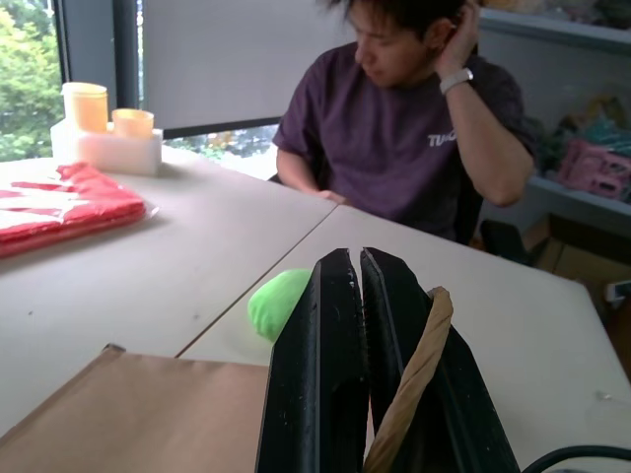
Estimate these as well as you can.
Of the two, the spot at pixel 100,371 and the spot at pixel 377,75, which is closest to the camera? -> The spot at pixel 100,371
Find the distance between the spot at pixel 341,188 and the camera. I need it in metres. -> 0.900 metres
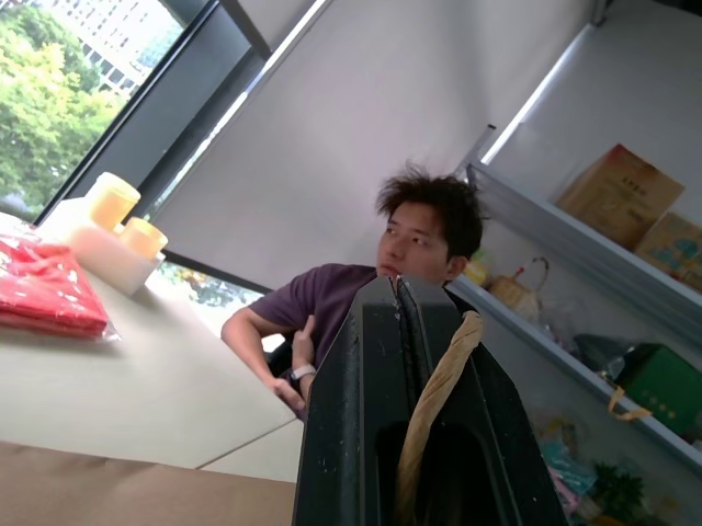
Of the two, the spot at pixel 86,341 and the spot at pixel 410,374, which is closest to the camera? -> The spot at pixel 410,374
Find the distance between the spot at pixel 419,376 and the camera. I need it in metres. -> 0.064 metres
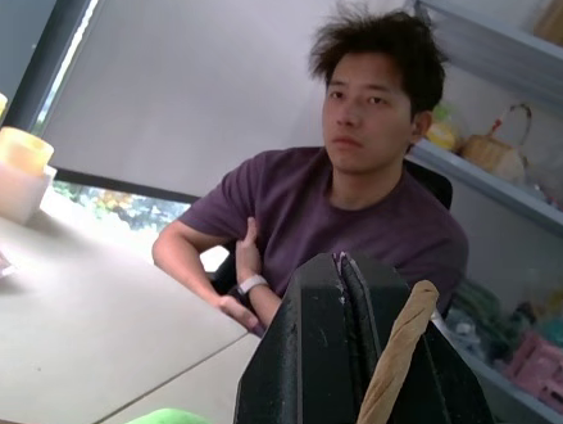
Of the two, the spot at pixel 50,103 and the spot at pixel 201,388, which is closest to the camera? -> The spot at pixel 201,388
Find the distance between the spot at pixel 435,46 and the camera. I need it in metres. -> 0.841 metres
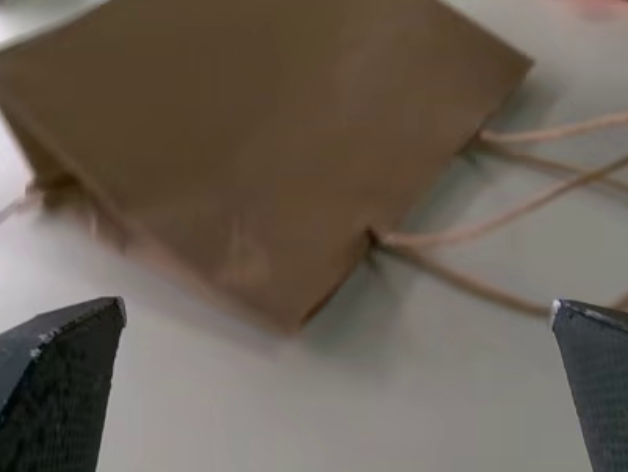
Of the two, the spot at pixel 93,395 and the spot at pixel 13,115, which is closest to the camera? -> The spot at pixel 93,395
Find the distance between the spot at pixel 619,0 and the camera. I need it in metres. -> 0.361 metres
